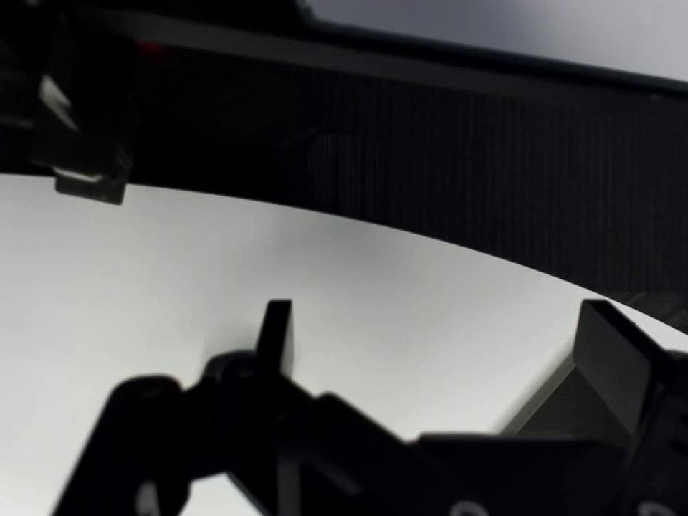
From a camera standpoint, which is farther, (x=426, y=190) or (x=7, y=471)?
(x=426, y=190)

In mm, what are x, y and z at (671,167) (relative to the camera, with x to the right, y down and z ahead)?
(869, -241, 1415)

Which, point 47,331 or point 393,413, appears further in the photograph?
point 393,413

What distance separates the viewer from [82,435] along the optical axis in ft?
0.778

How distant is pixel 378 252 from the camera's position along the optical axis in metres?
0.283

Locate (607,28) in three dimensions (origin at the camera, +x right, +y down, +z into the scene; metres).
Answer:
(0.071, -0.062, 0.145)

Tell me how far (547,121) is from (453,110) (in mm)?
258

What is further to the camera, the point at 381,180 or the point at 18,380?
the point at 381,180

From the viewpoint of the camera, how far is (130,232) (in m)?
0.244

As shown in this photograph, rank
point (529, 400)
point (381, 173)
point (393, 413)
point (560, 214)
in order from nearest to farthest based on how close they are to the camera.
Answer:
point (393, 413), point (529, 400), point (381, 173), point (560, 214)

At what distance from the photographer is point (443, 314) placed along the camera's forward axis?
294mm

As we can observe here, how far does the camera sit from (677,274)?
1.421m

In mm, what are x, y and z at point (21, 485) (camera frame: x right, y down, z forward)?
(-143, 101, 230)

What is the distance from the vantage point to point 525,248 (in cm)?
128.8

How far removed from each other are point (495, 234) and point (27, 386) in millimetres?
1155

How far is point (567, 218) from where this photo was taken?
4.332 ft

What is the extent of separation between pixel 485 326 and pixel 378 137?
2.986 feet

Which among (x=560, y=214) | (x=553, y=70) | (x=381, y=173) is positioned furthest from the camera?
(x=560, y=214)

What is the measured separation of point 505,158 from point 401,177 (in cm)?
27.0

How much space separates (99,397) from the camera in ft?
0.788

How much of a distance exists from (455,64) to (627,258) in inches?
55.88

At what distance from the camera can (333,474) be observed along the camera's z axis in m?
0.082

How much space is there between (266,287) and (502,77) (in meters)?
0.158
